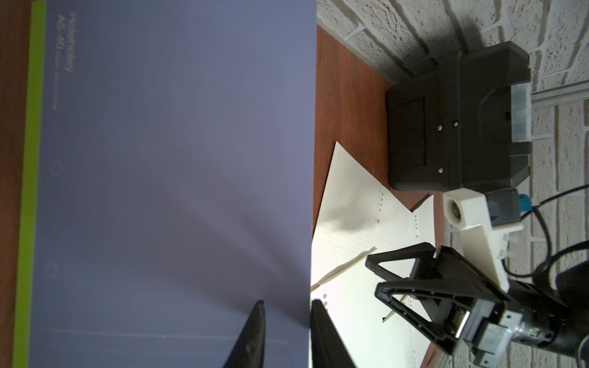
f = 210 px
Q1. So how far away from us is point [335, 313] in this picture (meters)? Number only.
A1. 0.286

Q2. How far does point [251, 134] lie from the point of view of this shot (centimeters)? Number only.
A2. 10.1

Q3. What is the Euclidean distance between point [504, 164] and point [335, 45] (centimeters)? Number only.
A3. 28.4

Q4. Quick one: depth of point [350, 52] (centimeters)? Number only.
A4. 32.1

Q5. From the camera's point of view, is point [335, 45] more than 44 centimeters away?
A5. No

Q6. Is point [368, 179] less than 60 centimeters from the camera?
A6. Yes

